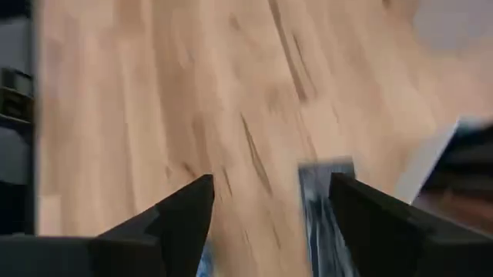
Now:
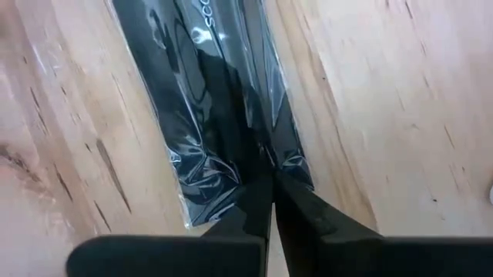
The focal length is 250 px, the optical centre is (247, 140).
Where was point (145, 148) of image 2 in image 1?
[240, 170]
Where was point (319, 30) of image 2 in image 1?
[310, 131]
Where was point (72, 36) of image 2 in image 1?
[219, 127]
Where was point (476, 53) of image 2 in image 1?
[373, 144]
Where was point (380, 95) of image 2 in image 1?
[334, 157]
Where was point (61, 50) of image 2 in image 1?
[215, 131]
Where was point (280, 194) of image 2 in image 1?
on the gripper
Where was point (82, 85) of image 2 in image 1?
[220, 144]
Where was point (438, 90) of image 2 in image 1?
[358, 157]
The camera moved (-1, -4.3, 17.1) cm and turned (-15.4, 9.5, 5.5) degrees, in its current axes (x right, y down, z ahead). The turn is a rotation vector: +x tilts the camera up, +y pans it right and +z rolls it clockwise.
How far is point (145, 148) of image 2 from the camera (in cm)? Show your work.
Match in image 1: (240, 170)
Lens distortion: small
Without the rotation = (240, 170) rotated by (15.4, -9.5, -5.5) degrees = (197, 105)
Parallax in x = 197 - 145 = 52 px
Pixels from centre = 197 - 247 = -50 px
Depth = (focal length · move right - pixels from centre · move ahead) / parallax = (250 · (-1) - (-50) · 17.1) / 52 = (-250 - (-855)) / 52 = 605 / 52 = 11.6 cm
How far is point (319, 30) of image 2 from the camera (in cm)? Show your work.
Match in image 1: (310, 131)
Lens distortion: small
Without the rotation = (310, 131) rotated by (15.4, -9.5, -5.5) degrees = (265, 58)
Parallax in x = 265 - 319 = -54 px
Pixels from centre = 265 - 247 = 18 px
Depth = (focal length · move right - pixels from centre · move ahead) / parallax = (250 · (-1) - 18 · 17.1) / (-54) = (-250 - 307.8) / (-54) = -557.8 / (-54) = 10.3 cm
